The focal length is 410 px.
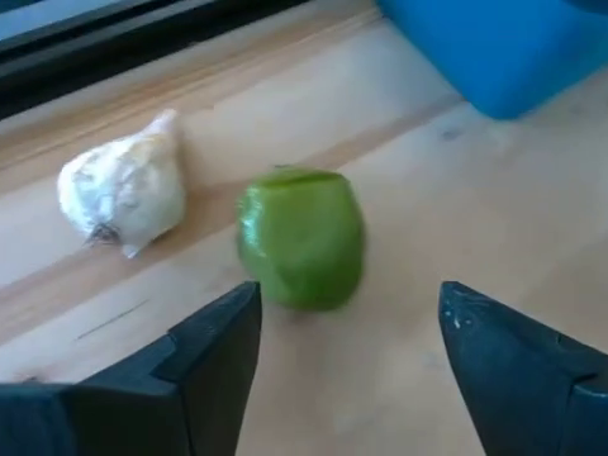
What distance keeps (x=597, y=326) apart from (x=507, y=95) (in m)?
0.105

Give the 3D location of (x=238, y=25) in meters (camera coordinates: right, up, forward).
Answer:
(-0.033, 0.104, 0.212)

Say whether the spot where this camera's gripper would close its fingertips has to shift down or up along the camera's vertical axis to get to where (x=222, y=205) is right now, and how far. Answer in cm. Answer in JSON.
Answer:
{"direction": "up", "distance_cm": 2.9}

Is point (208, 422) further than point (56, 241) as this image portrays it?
No

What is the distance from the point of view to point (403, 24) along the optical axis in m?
0.210

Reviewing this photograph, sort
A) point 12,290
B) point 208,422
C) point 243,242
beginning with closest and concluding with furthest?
point 208,422 < point 243,242 < point 12,290

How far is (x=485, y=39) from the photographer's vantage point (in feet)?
0.557

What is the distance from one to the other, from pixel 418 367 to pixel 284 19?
183 millimetres

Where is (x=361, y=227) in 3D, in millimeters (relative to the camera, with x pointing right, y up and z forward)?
(19, 0, 137)

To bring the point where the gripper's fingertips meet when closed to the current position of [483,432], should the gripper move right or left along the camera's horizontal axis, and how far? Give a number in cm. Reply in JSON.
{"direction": "right", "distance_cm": 2.3}

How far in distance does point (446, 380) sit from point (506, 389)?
0.268ft

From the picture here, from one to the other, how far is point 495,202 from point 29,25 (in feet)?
0.728

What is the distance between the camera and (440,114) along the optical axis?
7.81 inches

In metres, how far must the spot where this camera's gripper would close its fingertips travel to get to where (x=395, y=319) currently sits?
0.055

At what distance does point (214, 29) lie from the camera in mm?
208

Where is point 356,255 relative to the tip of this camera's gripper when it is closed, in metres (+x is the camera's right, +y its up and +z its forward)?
(0.004, 0.011, 0.026)

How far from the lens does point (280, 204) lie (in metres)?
0.131

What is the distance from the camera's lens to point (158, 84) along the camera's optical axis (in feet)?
0.643

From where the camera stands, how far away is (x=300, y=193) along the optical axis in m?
0.134

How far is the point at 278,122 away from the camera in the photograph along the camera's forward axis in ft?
0.627

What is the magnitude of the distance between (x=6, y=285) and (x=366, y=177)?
0.484ft

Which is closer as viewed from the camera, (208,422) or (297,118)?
(208,422)

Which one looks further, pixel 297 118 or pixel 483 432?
pixel 297 118

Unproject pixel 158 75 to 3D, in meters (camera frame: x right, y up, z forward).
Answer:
(-0.069, 0.073, 0.198)

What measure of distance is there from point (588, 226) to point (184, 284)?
176 millimetres

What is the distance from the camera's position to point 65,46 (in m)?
0.182

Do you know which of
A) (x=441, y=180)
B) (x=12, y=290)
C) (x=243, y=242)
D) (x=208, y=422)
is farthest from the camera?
(x=441, y=180)
